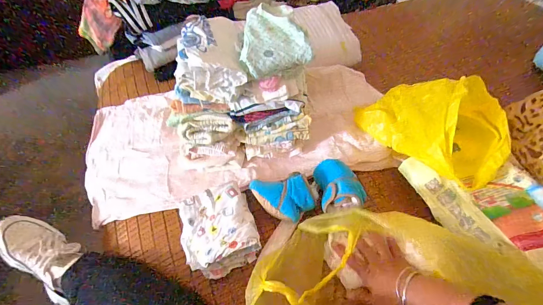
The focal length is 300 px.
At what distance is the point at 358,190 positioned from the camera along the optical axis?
604 mm

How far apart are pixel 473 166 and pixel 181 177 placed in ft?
2.059

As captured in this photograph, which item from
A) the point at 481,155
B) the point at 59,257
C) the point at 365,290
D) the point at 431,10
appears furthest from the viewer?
the point at 431,10

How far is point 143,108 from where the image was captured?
875 millimetres

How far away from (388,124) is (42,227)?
830mm

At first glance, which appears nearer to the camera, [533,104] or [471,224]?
[471,224]

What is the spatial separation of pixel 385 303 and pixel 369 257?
82 millimetres

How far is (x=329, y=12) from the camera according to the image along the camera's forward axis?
0.936m

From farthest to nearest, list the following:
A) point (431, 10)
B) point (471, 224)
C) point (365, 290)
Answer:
point (431, 10) > point (471, 224) > point (365, 290)

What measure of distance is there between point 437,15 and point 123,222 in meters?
1.521

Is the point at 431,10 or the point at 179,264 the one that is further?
the point at 431,10

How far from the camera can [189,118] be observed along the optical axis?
2.016ft

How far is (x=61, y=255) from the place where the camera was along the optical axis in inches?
25.84

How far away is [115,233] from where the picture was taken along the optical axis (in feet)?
2.276

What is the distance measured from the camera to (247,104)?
1.952 ft

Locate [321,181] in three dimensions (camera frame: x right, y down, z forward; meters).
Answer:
(0.104, 0.061, 0.625)

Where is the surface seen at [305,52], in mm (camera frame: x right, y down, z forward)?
(62, -180, 542)

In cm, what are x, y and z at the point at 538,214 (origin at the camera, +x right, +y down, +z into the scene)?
(47.2, 10.9, 51.7)

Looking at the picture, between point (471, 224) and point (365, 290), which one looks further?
point (471, 224)

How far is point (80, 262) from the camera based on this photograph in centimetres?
64.4

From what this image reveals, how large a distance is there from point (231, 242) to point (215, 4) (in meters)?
0.793

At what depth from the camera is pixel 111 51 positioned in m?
1.155

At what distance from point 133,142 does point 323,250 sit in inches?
22.19
